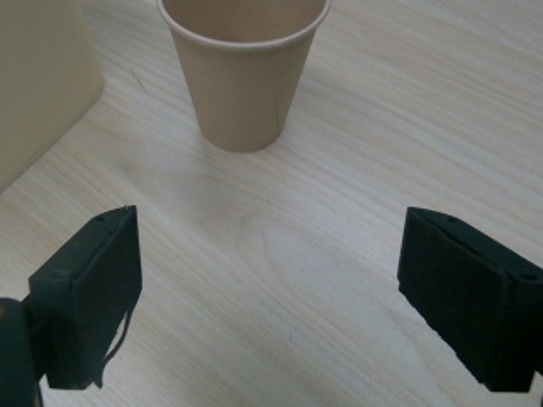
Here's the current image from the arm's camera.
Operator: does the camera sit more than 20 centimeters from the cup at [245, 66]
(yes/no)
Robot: No.
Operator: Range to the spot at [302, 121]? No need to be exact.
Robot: 23 centimeters.
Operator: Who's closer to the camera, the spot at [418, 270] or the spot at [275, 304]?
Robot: The spot at [418, 270].
